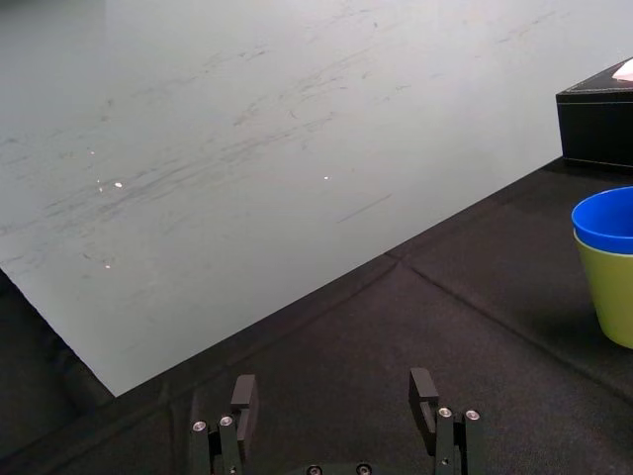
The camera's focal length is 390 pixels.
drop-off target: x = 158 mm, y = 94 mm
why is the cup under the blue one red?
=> it's not red, it's a yellowish green.
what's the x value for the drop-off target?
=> the drop-off target's x value is 158 mm.
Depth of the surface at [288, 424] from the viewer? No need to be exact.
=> 358 mm.
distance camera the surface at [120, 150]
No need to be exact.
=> 598 mm.
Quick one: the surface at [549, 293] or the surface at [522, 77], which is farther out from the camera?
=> The surface at [522, 77].
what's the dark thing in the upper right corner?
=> a black box with light stitching
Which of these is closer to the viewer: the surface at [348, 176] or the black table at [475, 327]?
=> The black table at [475, 327].
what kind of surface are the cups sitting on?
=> a black cloth-like surface
